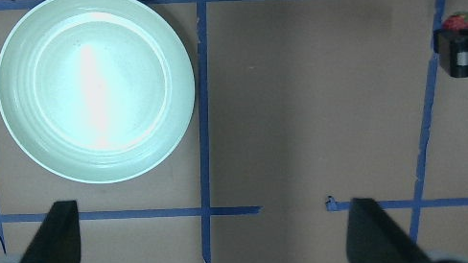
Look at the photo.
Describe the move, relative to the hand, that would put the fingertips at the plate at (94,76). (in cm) Shift 10.6 centimetres to the left, 0.3 centimetres up and 30.7 centimetres forward.
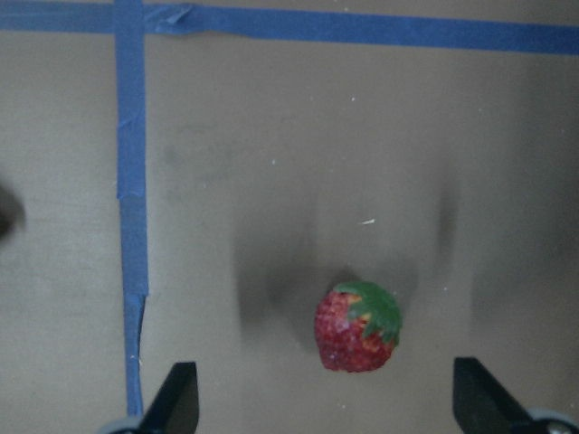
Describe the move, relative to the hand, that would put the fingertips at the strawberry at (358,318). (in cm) Shift 1.2 centimetres to the right, 2.4 centimetres up and 1.1 centimetres back.
